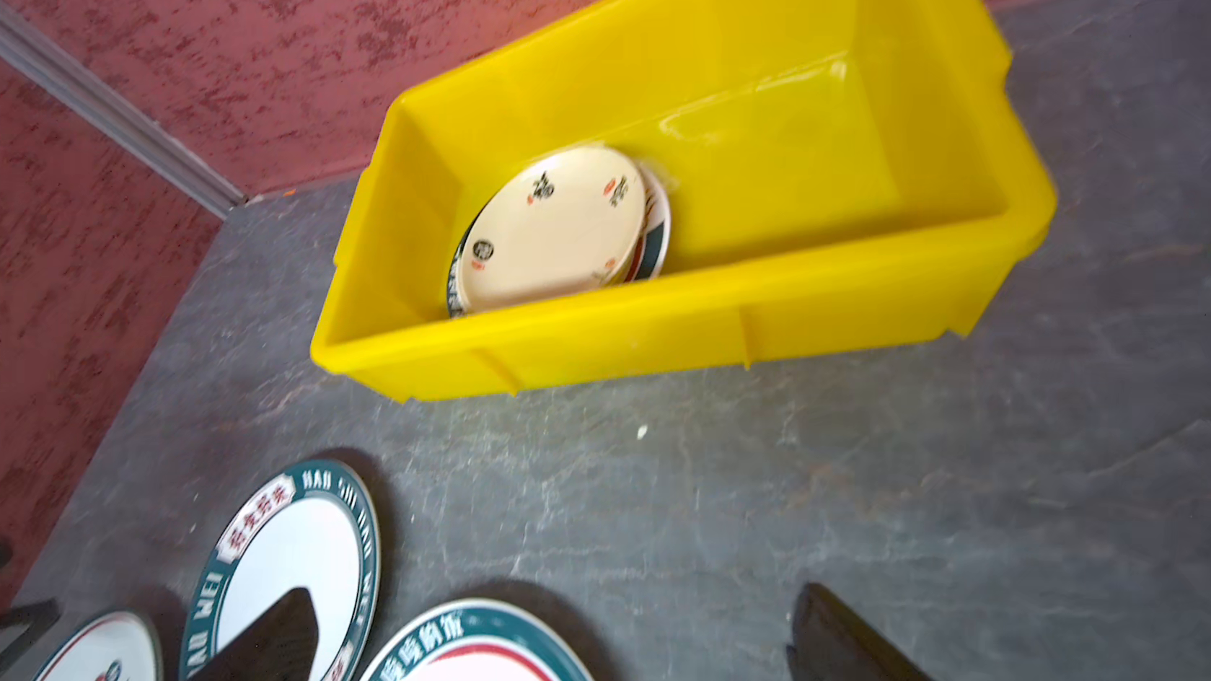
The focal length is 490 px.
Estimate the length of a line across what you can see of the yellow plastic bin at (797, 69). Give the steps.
True span ≈ 37.5 cm
Edge pixels: (355, 196), (1012, 110)
Span in the image = √((1012 − 355)² + (196 − 110)²) = 663 px
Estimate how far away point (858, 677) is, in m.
0.075
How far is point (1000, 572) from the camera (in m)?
0.203
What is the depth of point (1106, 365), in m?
0.217
